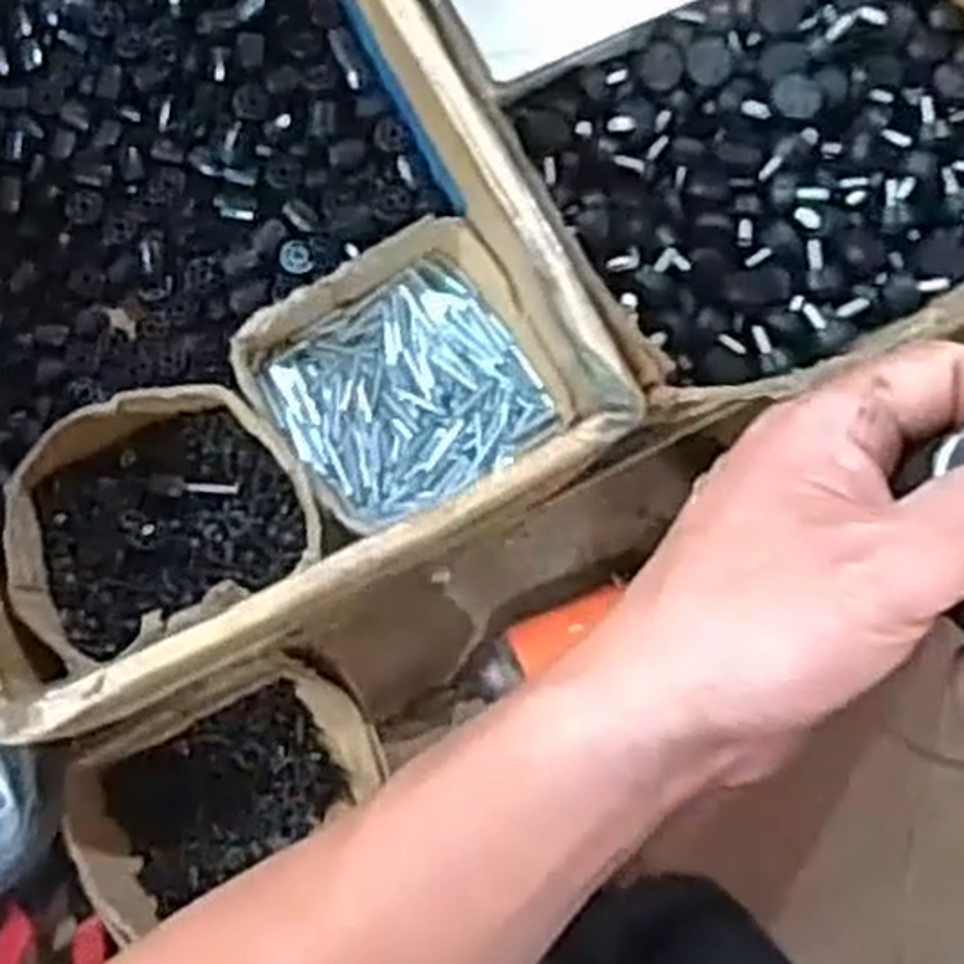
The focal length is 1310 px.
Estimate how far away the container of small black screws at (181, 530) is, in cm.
74.0
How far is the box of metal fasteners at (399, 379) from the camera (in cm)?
75.4
